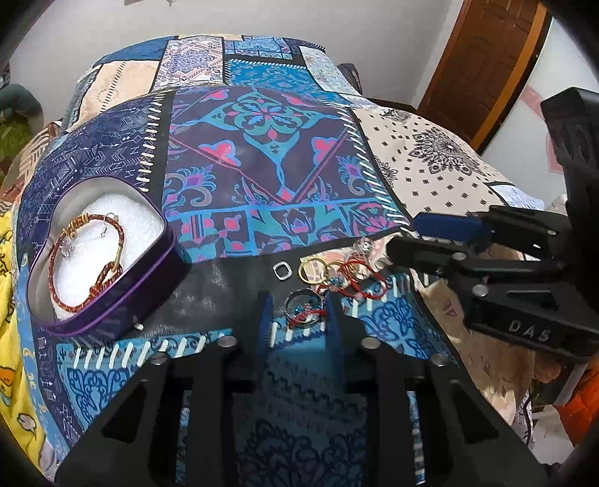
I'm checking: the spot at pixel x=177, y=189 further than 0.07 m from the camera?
yes
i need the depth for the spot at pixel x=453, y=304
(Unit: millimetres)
142 mm
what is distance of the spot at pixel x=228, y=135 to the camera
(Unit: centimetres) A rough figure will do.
18 cm
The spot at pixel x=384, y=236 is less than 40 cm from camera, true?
yes
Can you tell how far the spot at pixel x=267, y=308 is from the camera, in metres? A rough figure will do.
0.10 m
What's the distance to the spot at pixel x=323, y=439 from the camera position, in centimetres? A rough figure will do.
8 cm
